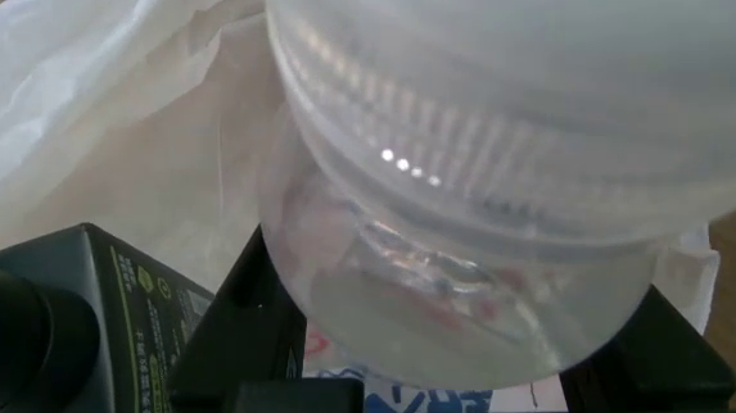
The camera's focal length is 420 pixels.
**Question:** Tell me the distance from the camera to point <52, 300>. Answer in mm.
**Answer:** Approximately 104 millimetres.

**Question:** If you measured from the camera, would point <82, 349> or point <150, 322> be closer?
**Answer:** Point <82, 349> sits closer.

**Question:** From point <138, 327>, how far is point <82, 349> (mm)?
**Answer:** approx 17 millimetres

**Question:** Estimate the distance between the camera and point <61, 348>. Answer in mm.
**Answer:** 101 millimetres from the camera.

**Question:** Now find how far point <48, 352> is from point <52, 300>. Answer in mm.
**Answer:** It comes to 12 millimetres.

**Question:** What depth would a depth sensor at the camera report for point <54, 358> (mm)?
**Answer:** 100 millimetres from the camera.

**Question:** is point <48, 352> nearer to camera compared to point <138, 327>
(Y/N)
**Answer:** Y.

